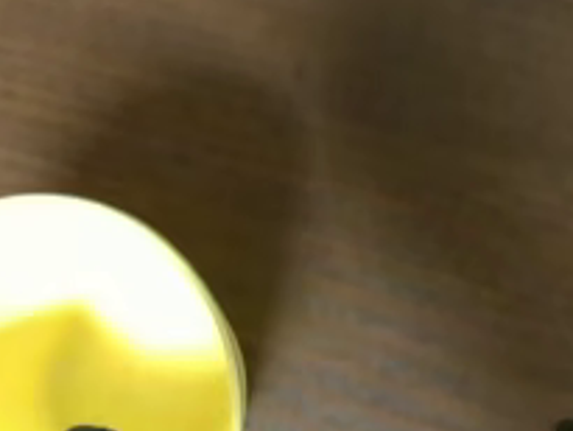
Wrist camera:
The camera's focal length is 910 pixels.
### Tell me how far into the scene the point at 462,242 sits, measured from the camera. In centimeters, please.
Approximately 24.8 centimeters.

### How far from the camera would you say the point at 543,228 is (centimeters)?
24.7 centimeters, roughly.

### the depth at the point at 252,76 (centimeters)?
Close to 26.0 centimeters.

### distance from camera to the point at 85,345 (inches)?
It's about 9.7 inches away.

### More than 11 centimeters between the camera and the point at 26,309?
yes

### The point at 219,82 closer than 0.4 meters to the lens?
yes

